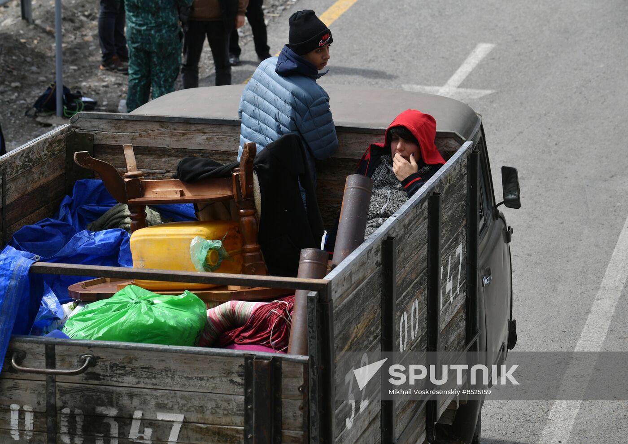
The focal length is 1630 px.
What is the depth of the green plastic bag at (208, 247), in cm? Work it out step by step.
Edges: (189, 254), (229, 254)
Physical size ≈ 19.1 cm
Size in the image = 229 − 189 = 40 px
Distance = focal length × physical size / size in the image = 1630 × 19.1 / 40 = 778.3 cm
